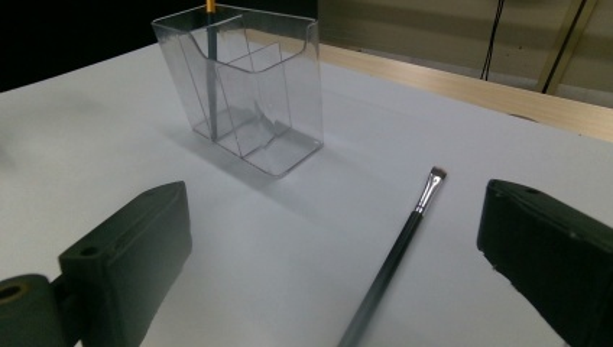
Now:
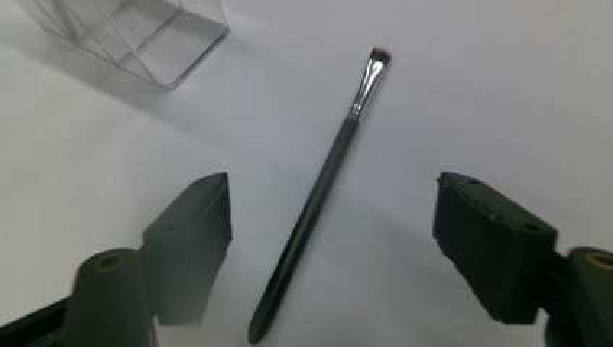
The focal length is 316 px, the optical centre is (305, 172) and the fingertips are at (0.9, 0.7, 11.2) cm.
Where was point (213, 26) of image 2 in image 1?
[313, 141]
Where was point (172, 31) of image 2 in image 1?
[283, 141]
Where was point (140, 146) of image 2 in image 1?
[253, 213]
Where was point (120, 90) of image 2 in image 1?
[241, 174]
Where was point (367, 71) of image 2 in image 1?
[429, 182]
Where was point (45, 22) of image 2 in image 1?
[199, 125]
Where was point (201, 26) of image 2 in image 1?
[304, 140]
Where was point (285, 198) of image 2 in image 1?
[364, 263]
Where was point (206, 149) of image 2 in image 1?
[302, 221]
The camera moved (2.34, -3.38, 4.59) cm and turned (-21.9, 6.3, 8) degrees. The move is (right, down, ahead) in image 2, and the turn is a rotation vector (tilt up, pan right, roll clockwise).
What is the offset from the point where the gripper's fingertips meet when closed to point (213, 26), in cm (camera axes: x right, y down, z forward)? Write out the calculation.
Match in image 1: (313, 141)
Lens distortion: small
Without the rotation = (313, 141) rotated by (21.9, -6.3, -8) degrees = (262, 9)
Disparity in x = 262 - 213 = 49 px
Pixels from centre = 262 - 305 = -43 px
Depth = (focal length · move right - pixels from centre · move ahead) / disparity = (316 · 2.34 - (-43) · 4.59) / 49 = (739.44 - (-197.37)) / 49 = 936.81 / 49 = 19.1 cm
Right of the camera ≈ -5.7 cm
Down from the camera ≈ -8.9 cm
From the fingertips = (right, down, depth) - fingertips = (-5.7, -8.9, 19.1) - (0.9, 0.7, 11.2) = (-6.6, -9.6, 7.9) cm
Would the fingertips close on that exact spot? no
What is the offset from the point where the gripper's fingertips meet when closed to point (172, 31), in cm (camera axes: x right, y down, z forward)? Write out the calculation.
Match in image 1: (283, 141)
Lens distortion: small
Without the rotation = (283, 141) rotated by (21.9, -6.3, -8) degrees = (229, 13)
Disparity in x = 229 - 172 = 57 px
Pixels from centre = 229 - 305 = -76 px
Depth = (focal length · move right - pixels from centre · move ahead) / disparity = (316 · 2.34 - (-76) · 4.59) / 57 = (739.44 - (-348.84)) / 57 = 1088.28 / 57 = 19.1 cm
Right of the camera ≈ -8.1 cm
Down from the camera ≈ -8.7 cm
From the fingertips = (right, down, depth) - fingertips = (-8.1, -8.7, 19.1) - (0.9, 0.7, 11.2) = (-9.0, -9.4, 7.9) cm
Would the fingertips close on that exact spot? no
